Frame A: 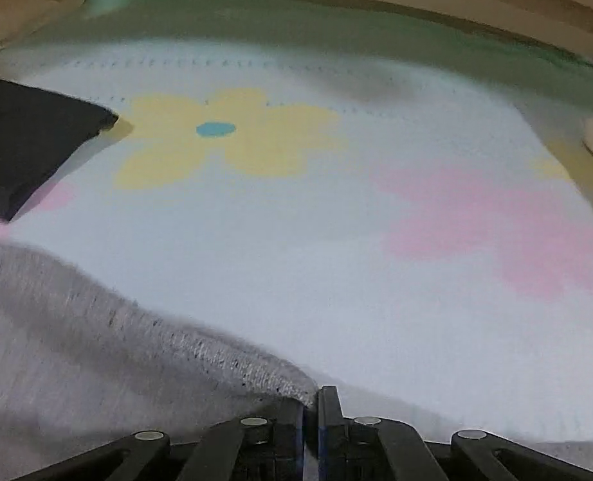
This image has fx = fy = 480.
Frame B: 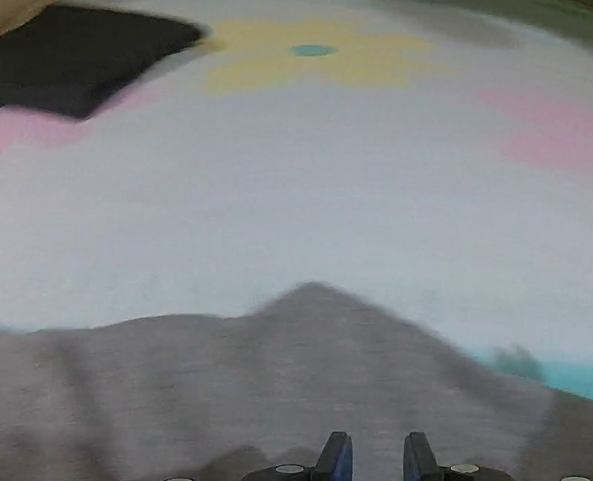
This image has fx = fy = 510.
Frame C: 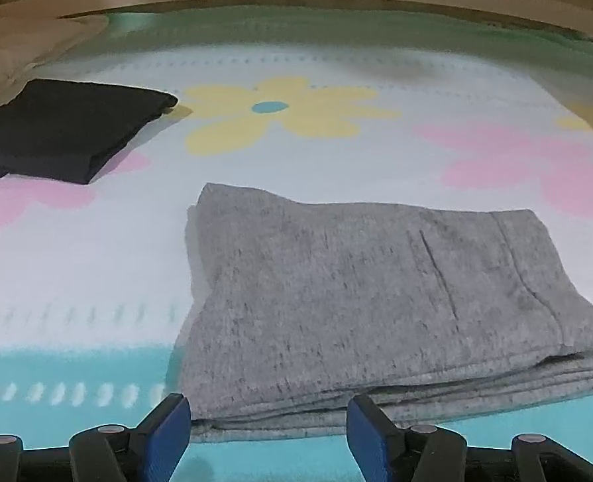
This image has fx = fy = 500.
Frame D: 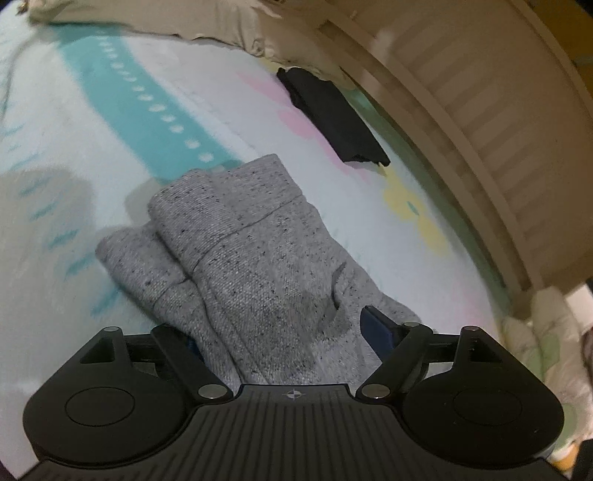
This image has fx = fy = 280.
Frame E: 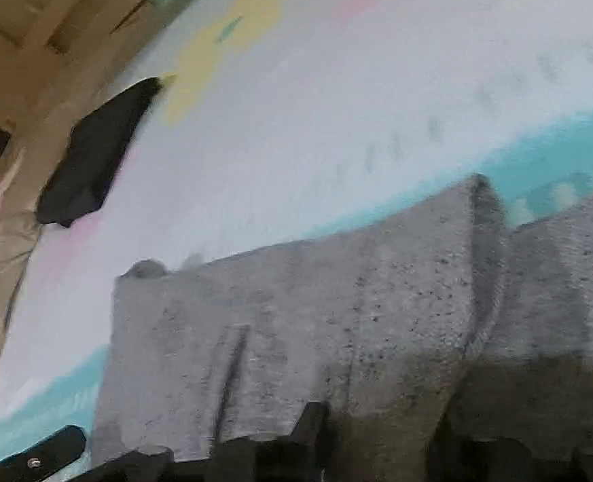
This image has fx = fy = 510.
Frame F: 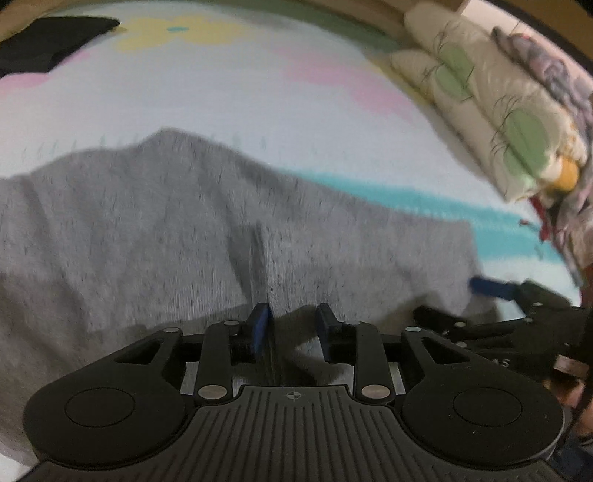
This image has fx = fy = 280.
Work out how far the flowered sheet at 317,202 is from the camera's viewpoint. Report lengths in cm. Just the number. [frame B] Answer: 32.8
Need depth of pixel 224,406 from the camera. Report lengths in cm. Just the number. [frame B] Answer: 19.3
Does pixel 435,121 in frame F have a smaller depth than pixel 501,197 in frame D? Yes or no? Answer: yes
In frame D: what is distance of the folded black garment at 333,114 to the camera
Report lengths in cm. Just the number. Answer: 45.9
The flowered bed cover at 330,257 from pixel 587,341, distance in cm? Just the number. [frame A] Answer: 25.5
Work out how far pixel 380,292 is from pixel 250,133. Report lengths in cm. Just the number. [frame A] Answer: 27.7
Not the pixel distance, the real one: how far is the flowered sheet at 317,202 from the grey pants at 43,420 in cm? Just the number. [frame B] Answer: 21.1
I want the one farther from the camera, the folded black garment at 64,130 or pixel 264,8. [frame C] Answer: pixel 264,8
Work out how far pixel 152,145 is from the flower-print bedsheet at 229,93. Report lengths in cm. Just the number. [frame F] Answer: 15.2
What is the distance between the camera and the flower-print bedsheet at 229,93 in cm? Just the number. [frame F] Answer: 27.8
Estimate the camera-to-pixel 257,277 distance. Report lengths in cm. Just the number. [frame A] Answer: 40.1
